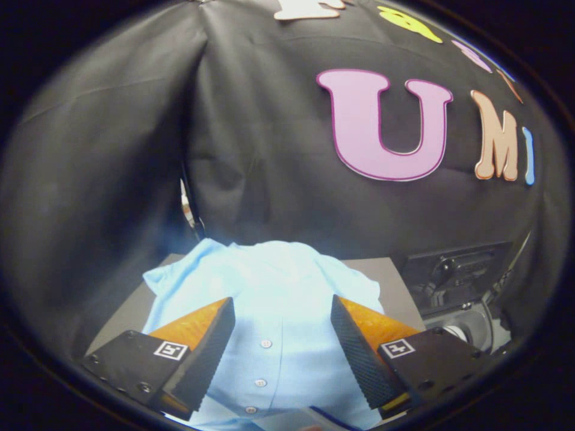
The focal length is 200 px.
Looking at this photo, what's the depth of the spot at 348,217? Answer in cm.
44.9
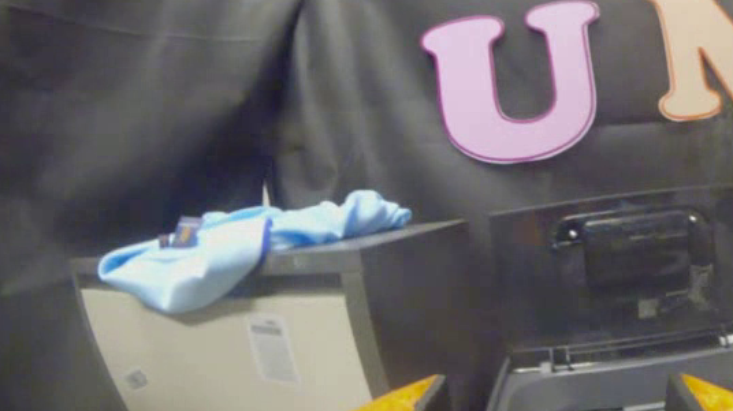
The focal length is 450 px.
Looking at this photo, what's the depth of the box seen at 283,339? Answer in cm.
29.6
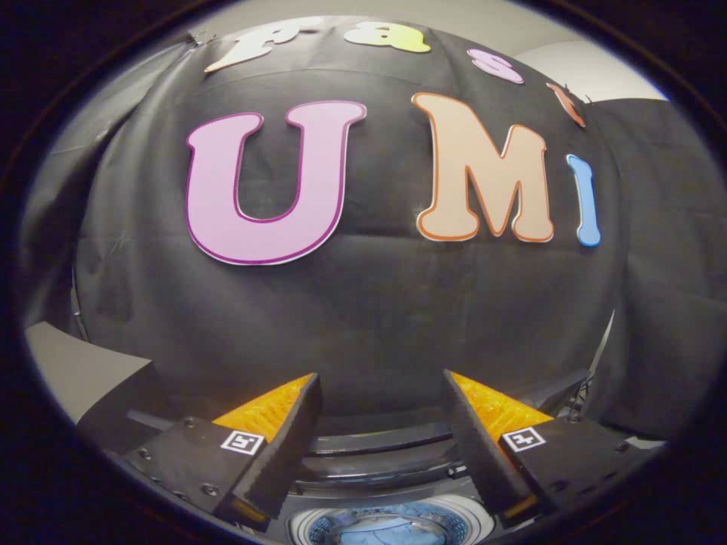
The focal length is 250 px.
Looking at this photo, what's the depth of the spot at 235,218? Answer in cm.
32.4
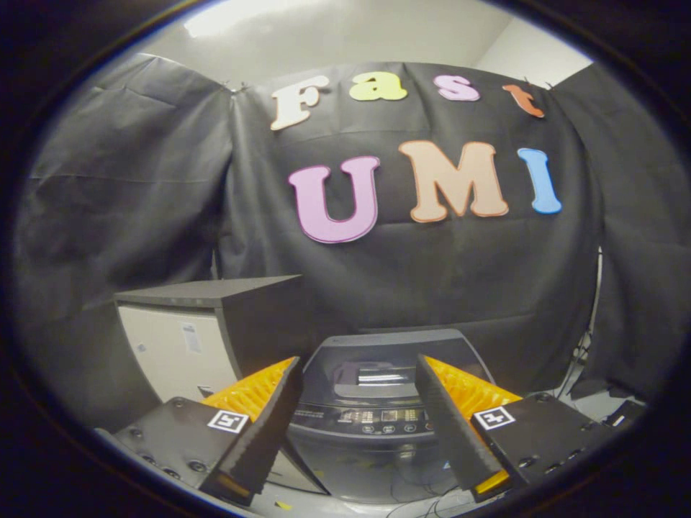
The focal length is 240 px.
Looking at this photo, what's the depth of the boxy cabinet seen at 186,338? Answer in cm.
26.5
